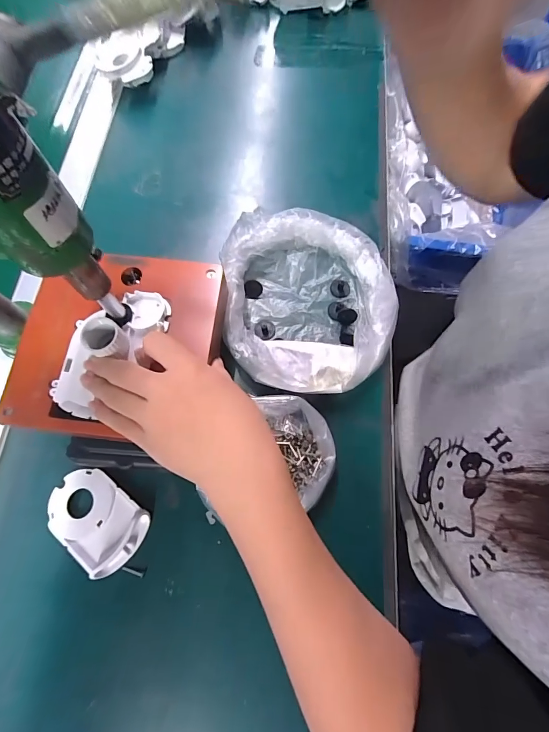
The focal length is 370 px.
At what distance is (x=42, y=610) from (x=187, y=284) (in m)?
0.28

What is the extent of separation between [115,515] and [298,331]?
0.752 feet

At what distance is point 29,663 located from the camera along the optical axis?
29.2 centimetres

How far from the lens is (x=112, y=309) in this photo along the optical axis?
0.906ft

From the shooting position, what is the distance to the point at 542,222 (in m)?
0.24

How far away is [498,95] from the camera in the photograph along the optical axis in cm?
24.7

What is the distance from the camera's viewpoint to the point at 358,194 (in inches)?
16.52

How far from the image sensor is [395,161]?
0.60 meters

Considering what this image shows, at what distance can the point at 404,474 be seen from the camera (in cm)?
32.8

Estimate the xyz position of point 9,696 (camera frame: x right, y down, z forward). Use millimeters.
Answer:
(-197, 242, 286)

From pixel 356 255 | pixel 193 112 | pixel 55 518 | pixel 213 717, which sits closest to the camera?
pixel 213 717

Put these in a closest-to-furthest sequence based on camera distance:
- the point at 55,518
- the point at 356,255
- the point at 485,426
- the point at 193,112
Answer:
the point at 485,426 → the point at 55,518 → the point at 356,255 → the point at 193,112

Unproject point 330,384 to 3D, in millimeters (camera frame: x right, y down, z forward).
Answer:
(48, 14, 324)

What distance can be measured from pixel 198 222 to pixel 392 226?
1.045ft

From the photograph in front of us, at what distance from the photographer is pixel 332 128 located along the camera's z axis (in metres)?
0.46

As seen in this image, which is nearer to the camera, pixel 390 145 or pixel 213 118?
pixel 213 118

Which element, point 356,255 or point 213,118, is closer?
point 356,255

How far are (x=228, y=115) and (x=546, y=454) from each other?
0.49 m

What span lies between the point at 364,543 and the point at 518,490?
144 mm

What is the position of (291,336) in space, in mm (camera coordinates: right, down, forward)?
(16, -32, 369)

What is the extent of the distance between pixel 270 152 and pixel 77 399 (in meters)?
0.36

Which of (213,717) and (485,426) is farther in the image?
(213,717)

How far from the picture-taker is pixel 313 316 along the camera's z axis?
1.217 ft
